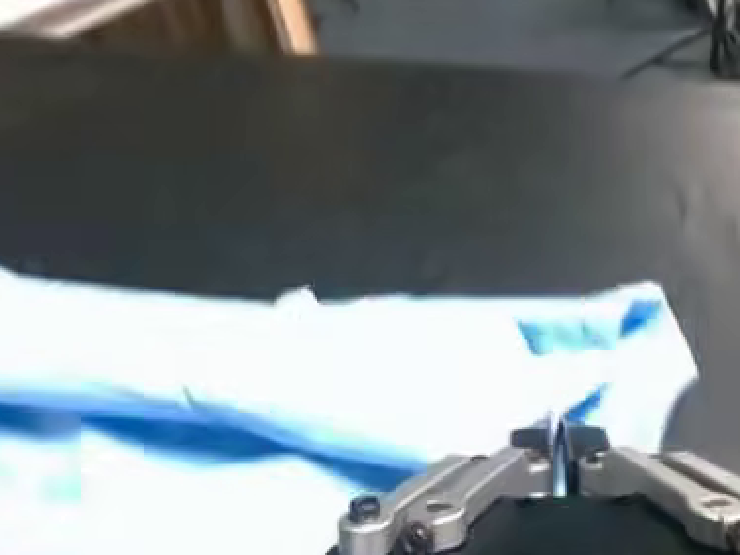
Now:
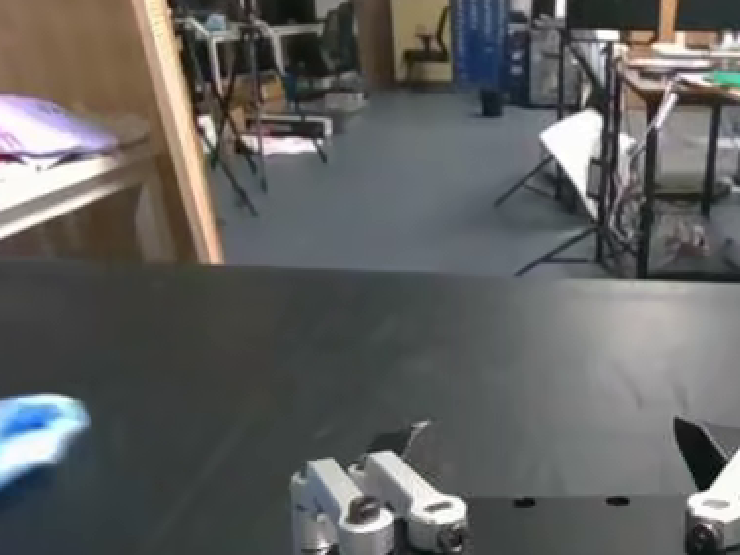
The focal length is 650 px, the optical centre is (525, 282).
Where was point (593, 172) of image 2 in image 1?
out of view
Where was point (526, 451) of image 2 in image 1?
[549, 260]
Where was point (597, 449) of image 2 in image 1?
[625, 264]
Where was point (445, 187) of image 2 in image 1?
out of view
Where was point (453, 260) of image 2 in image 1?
[556, 60]
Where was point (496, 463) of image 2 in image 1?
[516, 270]
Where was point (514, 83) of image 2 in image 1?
out of view
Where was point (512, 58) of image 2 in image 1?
out of view
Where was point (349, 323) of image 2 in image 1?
[394, 117]
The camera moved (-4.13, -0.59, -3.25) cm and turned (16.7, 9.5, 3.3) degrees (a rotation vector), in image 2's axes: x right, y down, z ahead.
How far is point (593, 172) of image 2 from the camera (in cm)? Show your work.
In image 1: out of view, so can't triangulate
Estimated depth ≈ 319.4 cm
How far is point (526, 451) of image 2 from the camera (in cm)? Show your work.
In image 1: (549, 260)
Lens distortion: small
Corrected for the turn = (549, 260) rotated by (-16.7, -9.5, -3.3) degrees = (443, 456)
Parallax in x = 443 − 526 = -83 px
Pixels from centre = 443 − 525 = -82 px
Depth = (focal length × move right − pixels from centre × move ahead) ÷ parallax = (650 × (-4.13) − (-82) × (-3.25)) ÷ (-83) = (-2684.5 − 266.5) ÷ (-83) = -2951 ÷ (-83) = 35.6 cm
